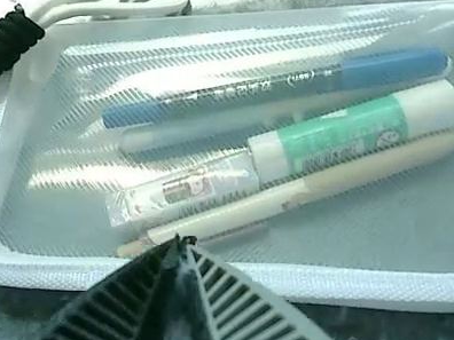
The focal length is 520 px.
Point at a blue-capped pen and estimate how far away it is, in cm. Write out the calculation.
Pixel: (412, 63)
Edge pixels: (103, 113), (447, 59)
Span in the image = √((447 − 103)² + (113 − 59)²) = 348 px
Actual span ≈ 14.8 cm
Depth = focal length × actual span ÷ span in the image = 520 × 14.8 ÷ 348 = 22.1 cm
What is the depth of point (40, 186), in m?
0.231
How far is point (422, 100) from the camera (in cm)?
19.8
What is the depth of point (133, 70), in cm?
25.2
